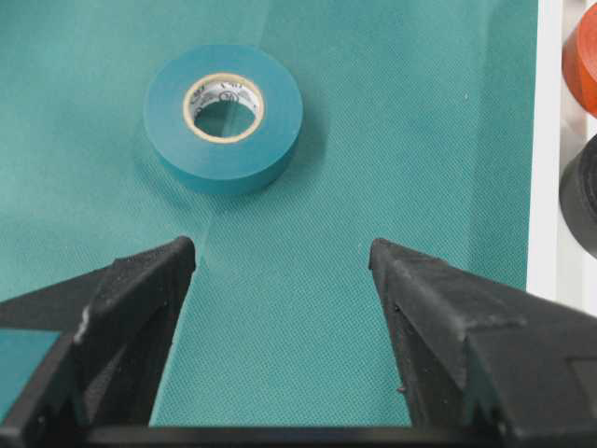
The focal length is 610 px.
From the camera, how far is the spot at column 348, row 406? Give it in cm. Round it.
25 cm
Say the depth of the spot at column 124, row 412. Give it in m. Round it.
0.12 m
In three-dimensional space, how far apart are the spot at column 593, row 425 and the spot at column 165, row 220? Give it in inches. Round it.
9 in
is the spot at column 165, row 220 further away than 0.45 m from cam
no
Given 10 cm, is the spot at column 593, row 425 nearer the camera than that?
yes
